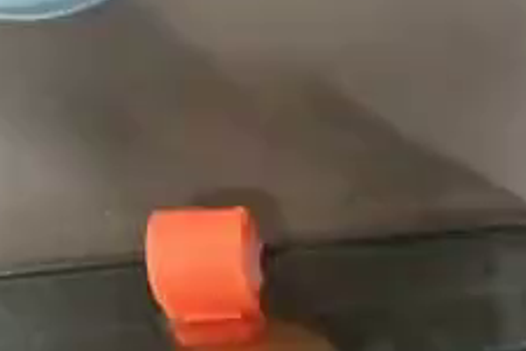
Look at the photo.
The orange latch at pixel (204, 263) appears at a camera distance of 135 millimetres.
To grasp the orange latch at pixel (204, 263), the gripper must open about 17 millimetres.
